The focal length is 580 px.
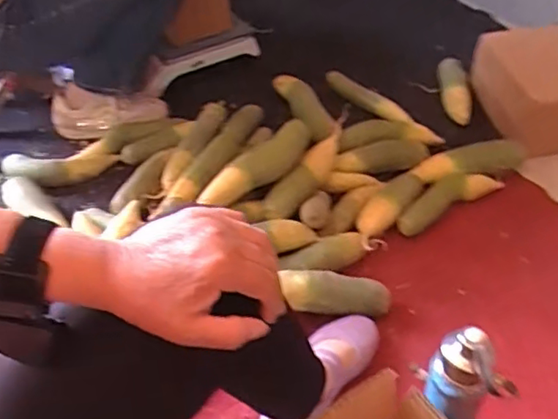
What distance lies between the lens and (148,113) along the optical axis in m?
1.23

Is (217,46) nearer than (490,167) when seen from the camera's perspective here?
No

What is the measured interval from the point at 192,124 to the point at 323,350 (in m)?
0.55

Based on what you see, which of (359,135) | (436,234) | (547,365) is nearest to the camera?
(547,365)

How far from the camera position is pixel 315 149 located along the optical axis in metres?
1.04

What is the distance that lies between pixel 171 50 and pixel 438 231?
2.291 feet

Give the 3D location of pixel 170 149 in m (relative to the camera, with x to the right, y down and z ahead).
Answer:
(-0.210, -0.115, 1.115)

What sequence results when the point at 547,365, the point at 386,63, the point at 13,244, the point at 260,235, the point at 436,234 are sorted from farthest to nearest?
the point at 386,63
the point at 436,234
the point at 547,365
the point at 260,235
the point at 13,244

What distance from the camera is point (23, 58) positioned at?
1009mm

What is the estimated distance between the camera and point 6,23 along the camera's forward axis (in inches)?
37.53

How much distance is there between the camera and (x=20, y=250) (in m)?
0.36

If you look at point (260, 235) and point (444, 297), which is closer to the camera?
point (260, 235)

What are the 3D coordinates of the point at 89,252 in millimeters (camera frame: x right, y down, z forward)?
(-122, 28, 371)

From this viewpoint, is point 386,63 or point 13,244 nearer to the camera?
point 13,244

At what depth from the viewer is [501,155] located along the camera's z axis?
111.8cm

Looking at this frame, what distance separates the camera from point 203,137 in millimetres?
1127

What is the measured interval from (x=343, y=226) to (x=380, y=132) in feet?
0.81

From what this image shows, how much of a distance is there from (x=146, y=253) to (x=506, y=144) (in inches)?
36.70

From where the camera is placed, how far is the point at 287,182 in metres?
0.97

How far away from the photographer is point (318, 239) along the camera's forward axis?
96.6 cm

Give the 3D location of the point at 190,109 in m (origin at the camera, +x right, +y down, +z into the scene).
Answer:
(-0.201, -0.225, 1.303)

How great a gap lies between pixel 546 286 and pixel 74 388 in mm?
816

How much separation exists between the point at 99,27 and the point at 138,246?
71.1 cm
